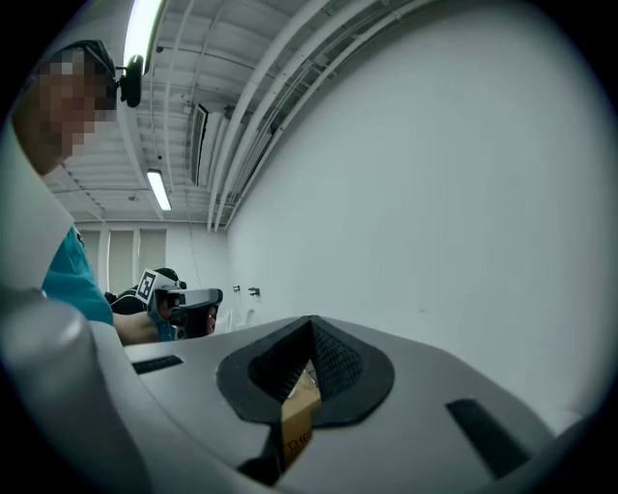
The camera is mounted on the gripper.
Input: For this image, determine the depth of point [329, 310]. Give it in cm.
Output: 82
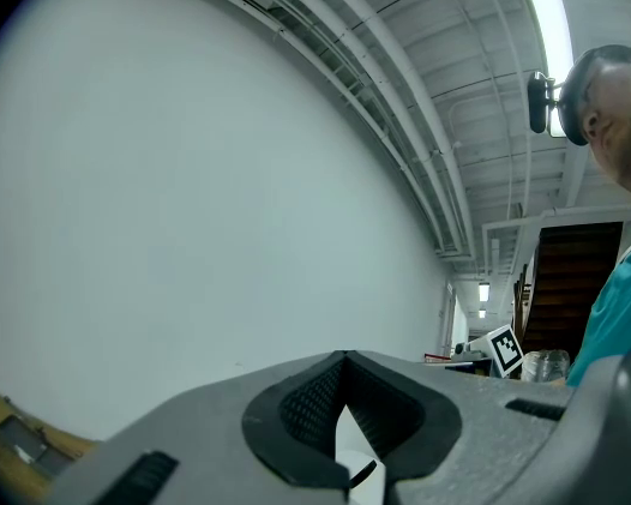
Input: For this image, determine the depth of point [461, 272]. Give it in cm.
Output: 276
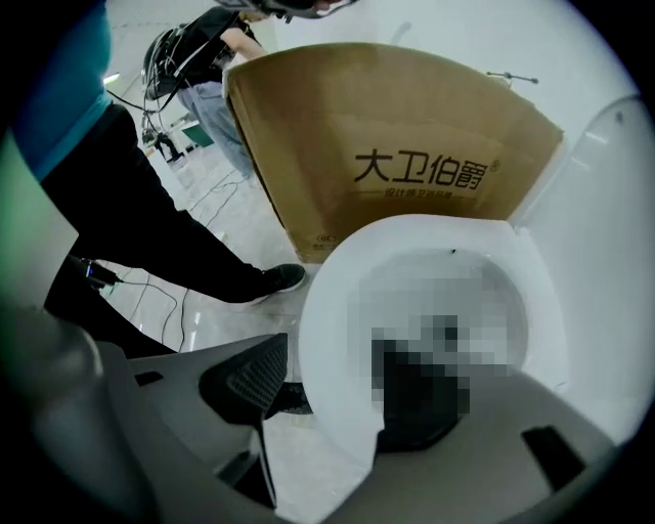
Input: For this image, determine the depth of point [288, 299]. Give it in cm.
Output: 61
